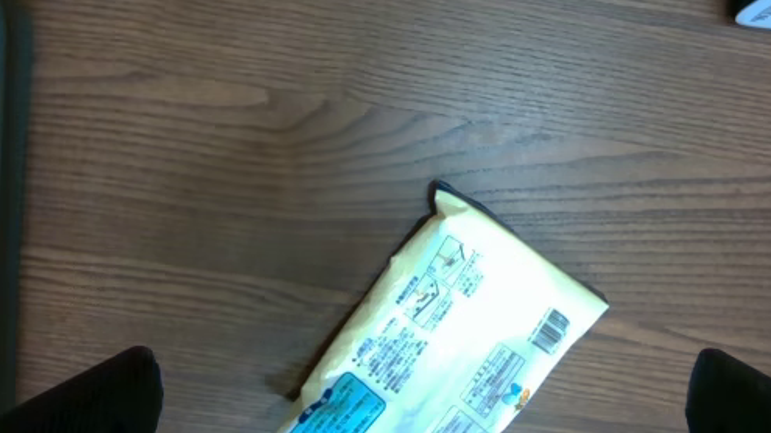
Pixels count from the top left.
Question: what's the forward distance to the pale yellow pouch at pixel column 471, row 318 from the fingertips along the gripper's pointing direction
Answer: In the pointing direction, the distance still to close between the jaws and the pale yellow pouch at pixel column 471, row 318 is 0.18 m.

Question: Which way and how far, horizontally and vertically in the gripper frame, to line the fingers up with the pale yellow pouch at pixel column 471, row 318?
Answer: To center the pale yellow pouch at pixel column 471, row 318 on the tool axis, the gripper moves 0.03 m right and 0.14 m down.

